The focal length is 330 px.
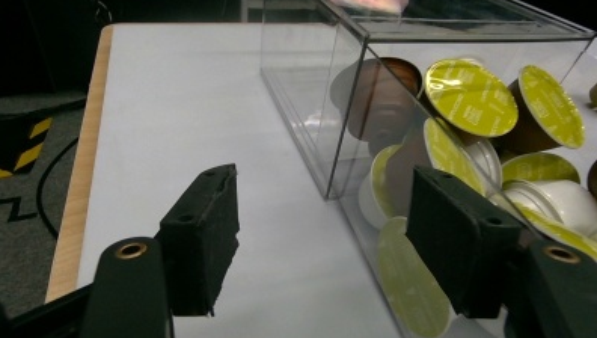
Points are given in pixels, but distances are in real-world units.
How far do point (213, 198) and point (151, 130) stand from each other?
0.279m

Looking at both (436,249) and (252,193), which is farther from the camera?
(252,193)

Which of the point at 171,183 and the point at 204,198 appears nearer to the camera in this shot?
the point at 204,198

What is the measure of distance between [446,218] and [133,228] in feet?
0.726

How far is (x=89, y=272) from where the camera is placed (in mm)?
206

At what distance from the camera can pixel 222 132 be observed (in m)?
0.353

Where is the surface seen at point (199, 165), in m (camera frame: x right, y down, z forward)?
(-0.094, -0.003, 0.309)

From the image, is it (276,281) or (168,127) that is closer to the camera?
(276,281)

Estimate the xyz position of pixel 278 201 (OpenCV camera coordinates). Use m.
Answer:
(-0.019, 0.030, 0.300)

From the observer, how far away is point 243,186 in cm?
30.4

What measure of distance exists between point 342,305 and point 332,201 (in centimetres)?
10.0

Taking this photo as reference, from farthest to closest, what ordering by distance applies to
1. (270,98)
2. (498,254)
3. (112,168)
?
(270,98) > (112,168) > (498,254)

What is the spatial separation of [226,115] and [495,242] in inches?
13.14

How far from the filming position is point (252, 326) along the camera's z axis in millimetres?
204

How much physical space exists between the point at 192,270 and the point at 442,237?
0.227 ft

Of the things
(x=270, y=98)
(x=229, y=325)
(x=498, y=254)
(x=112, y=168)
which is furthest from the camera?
(x=270, y=98)

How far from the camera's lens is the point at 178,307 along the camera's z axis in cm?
7.9

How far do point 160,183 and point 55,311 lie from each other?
9.00 inches

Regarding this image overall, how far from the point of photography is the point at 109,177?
0.878 feet

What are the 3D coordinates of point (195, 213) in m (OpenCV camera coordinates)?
(-0.024, 0.011, 0.077)

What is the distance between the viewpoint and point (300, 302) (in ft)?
0.752

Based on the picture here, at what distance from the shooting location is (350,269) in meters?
0.267

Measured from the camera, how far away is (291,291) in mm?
234
